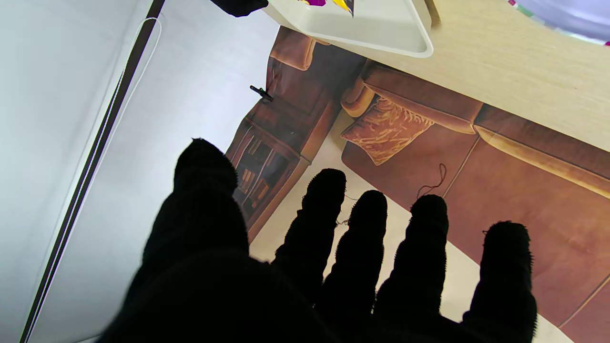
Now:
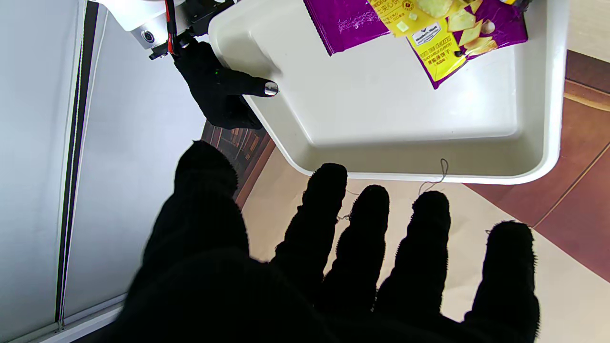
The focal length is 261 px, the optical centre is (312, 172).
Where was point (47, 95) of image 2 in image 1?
[73, 127]
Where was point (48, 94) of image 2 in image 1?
[75, 125]
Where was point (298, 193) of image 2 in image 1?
hidden
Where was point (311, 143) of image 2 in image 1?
hidden
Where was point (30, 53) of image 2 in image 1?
[68, 87]
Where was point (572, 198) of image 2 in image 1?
[597, 296]
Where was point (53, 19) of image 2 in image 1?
[97, 61]
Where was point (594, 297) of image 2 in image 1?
out of view
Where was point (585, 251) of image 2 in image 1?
out of view
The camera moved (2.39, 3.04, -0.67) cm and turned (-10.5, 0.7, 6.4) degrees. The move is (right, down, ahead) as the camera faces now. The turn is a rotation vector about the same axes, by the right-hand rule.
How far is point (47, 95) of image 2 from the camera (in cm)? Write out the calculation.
Match in image 1: (73, 127)
Lens distortion: small
Corrected for the turn = (73, 127) rotated by (10.5, -0.7, -6.4) degrees = (51, 104)
Shift in y = 104 - 95 = 9 px, too small to triangulate
Depth ≈ 80.7 cm
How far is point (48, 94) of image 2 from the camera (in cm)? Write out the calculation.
Match in image 1: (75, 125)
Lens distortion: small
Corrected for the turn = (75, 125) rotated by (10.5, -0.7, -6.4) degrees = (52, 102)
Shift in y = 102 - 94 = 8 px, too small to triangulate
Depth ≈ 80.6 cm
